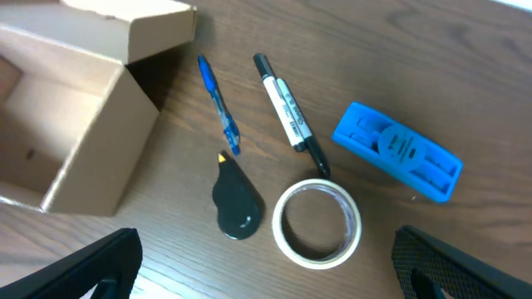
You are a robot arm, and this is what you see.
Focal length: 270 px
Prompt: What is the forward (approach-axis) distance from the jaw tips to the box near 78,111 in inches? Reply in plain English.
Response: Ignoring sideways offset, the box near 78,111 is ahead of the fingertips along the approach axis by 9.6 inches.

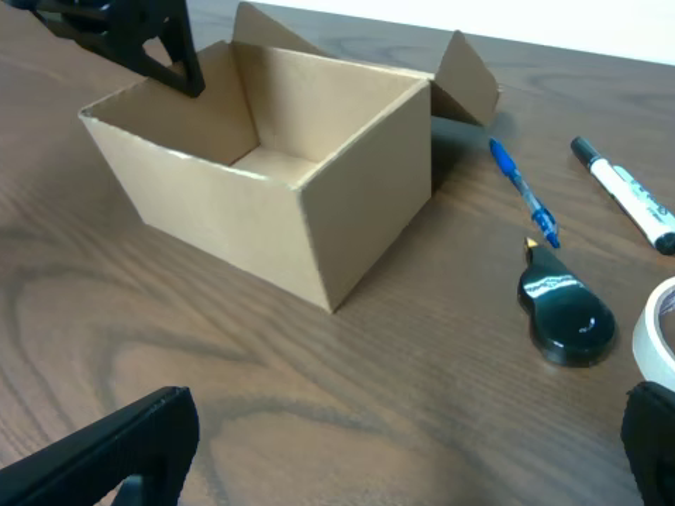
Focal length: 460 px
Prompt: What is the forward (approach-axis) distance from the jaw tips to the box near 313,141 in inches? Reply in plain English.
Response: Ignoring sideways offset, the box near 313,141 is ahead of the fingertips along the approach axis by 13.1 inches.

